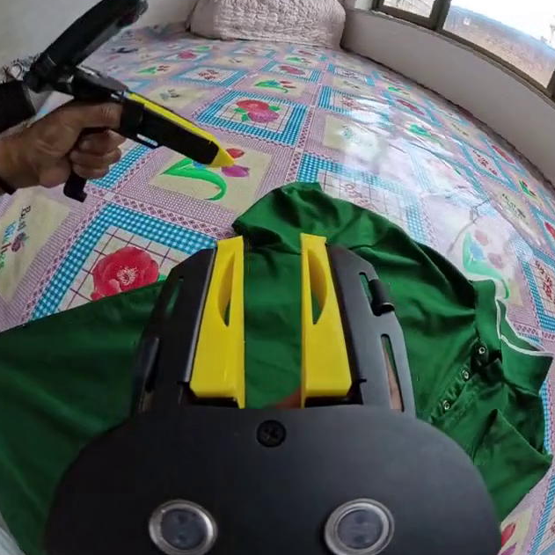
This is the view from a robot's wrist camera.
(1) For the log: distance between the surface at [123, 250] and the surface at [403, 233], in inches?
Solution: 18.9 in
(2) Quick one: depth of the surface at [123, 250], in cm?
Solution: 33.6 cm
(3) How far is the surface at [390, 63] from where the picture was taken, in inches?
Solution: 58.4 in
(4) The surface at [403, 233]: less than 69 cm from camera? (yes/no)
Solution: yes
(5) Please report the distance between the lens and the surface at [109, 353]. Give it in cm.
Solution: 25.6 cm
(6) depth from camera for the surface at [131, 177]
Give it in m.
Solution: 0.420 m
